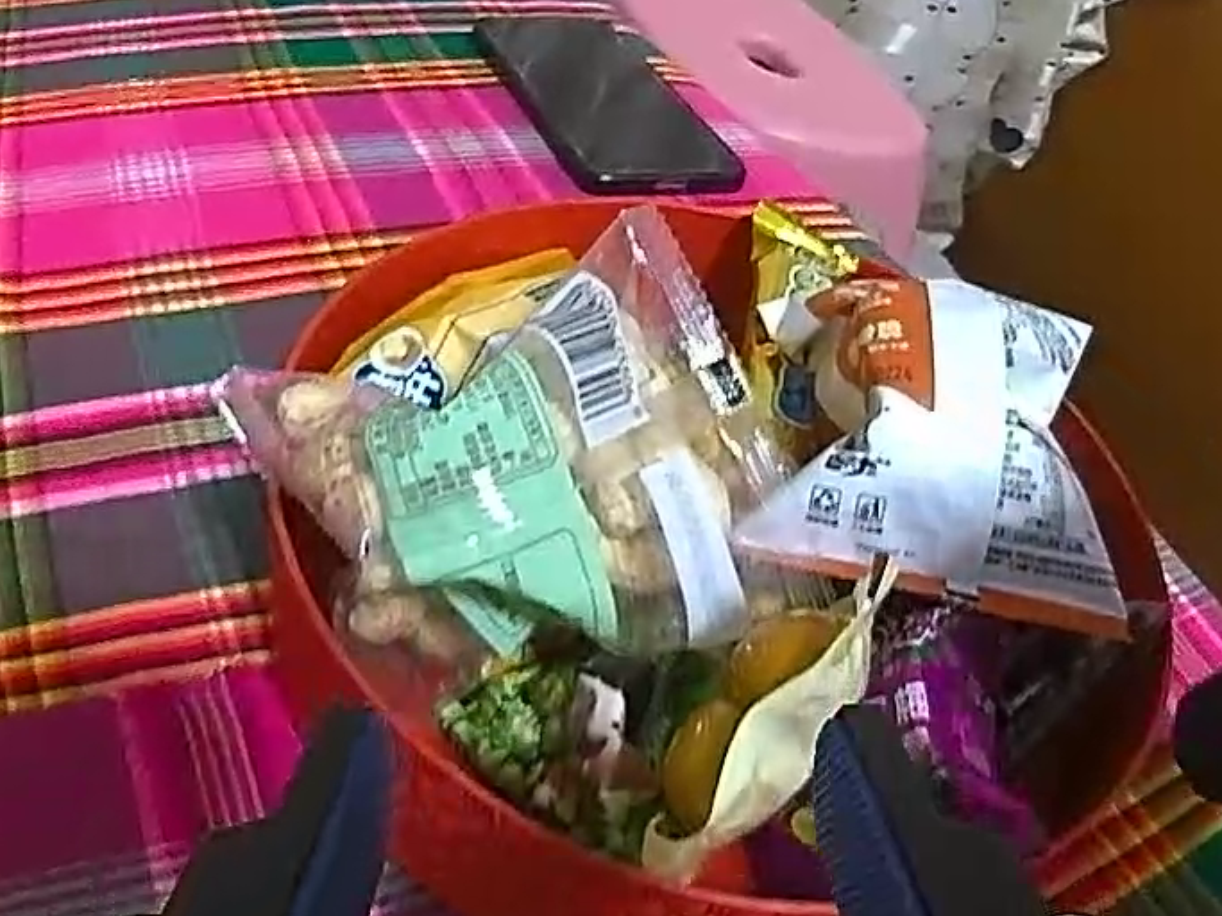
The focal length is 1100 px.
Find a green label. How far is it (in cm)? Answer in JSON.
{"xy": [476, 483], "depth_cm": 17.8}
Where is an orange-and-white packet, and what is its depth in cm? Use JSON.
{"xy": [943, 474], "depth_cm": 21.4}
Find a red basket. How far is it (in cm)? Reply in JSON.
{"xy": [546, 895], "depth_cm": 18.0}
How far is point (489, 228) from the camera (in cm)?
29.8
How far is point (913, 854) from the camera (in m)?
0.090
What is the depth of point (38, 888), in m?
0.191
